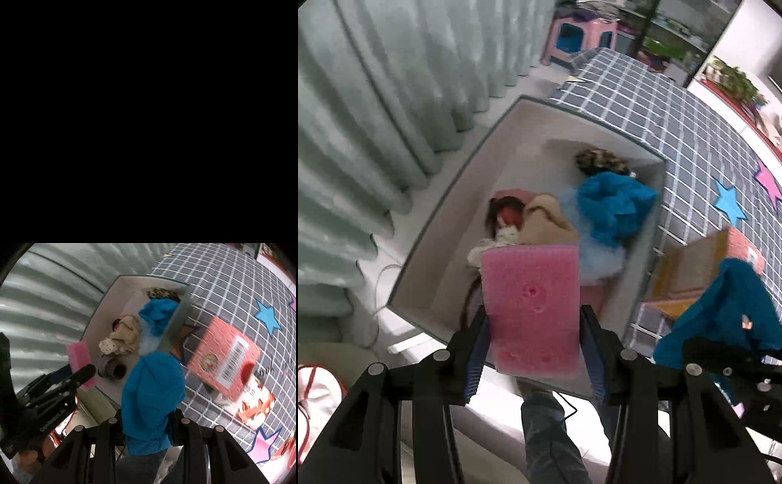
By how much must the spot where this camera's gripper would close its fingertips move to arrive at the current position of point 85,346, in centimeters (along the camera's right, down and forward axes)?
(-8.5, -6.6, 0.1)

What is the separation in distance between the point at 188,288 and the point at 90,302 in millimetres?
754

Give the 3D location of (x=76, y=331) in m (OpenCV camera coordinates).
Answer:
(-0.528, -0.279, 0.676)

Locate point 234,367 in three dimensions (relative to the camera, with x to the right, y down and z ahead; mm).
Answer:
(94, -2, 100)

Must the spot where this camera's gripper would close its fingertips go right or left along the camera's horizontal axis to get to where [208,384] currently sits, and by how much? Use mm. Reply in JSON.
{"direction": "right", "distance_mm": 64}

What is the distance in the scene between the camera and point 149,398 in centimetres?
7.7

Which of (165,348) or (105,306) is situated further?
(105,306)

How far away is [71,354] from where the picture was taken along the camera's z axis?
0.437 ft

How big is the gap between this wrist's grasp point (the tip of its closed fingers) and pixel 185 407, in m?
0.153

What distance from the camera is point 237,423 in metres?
0.198

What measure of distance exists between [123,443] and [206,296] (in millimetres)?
348

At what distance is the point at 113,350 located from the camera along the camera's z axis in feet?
0.854

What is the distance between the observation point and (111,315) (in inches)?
11.59

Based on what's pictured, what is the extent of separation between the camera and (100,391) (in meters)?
0.217

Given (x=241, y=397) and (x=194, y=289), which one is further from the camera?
(x=194, y=289)

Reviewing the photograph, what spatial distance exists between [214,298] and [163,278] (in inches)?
6.01

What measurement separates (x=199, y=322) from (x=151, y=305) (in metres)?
0.125

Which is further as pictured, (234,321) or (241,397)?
(234,321)

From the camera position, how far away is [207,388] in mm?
238

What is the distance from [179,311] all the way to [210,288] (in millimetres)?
181

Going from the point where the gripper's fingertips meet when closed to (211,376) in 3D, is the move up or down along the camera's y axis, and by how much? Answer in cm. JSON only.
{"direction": "up", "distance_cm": 2.9}

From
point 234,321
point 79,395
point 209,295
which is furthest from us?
point 79,395

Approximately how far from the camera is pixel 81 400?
0.630 m

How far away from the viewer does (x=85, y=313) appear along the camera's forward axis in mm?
665

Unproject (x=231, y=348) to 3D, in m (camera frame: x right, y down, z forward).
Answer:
(0.092, -0.023, 0.102)

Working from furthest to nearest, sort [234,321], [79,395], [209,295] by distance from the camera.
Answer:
[79,395] → [209,295] → [234,321]

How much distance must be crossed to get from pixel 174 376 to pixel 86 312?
84.6 centimetres
